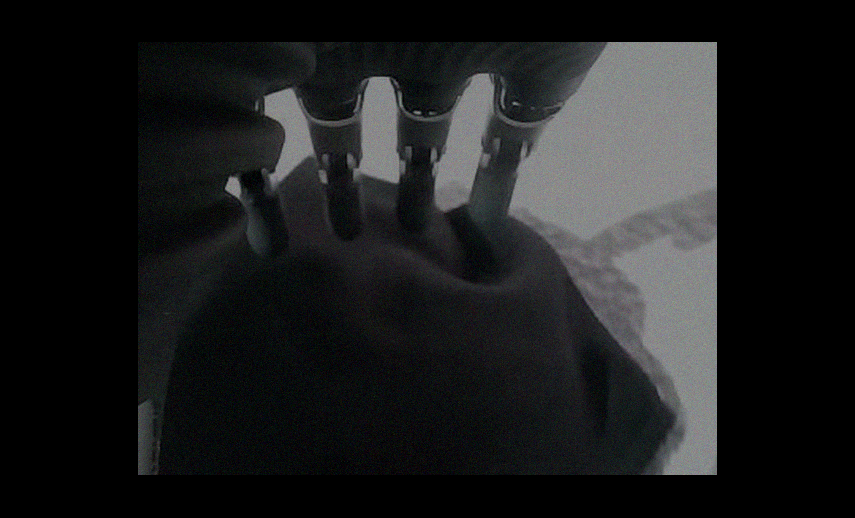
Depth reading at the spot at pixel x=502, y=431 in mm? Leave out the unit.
182
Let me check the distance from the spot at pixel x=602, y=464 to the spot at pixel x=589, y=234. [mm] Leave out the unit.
126
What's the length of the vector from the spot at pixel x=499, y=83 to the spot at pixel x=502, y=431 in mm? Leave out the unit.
121
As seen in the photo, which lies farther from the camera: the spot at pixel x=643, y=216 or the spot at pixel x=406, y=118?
spot at pixel x=643, y=216
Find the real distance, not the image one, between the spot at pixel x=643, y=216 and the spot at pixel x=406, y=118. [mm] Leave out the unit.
178
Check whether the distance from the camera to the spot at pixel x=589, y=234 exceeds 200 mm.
Yes
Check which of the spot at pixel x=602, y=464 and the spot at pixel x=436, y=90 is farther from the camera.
spot at pixel x=602, y=464
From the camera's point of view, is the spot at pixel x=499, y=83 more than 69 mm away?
Yes
